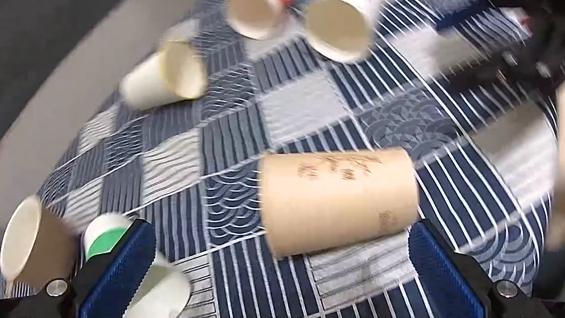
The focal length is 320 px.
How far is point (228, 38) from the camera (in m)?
0.444
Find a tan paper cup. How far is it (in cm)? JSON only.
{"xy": [319, 201], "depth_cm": 17.9}
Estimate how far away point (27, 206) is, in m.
0.266
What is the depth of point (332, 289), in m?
0.187
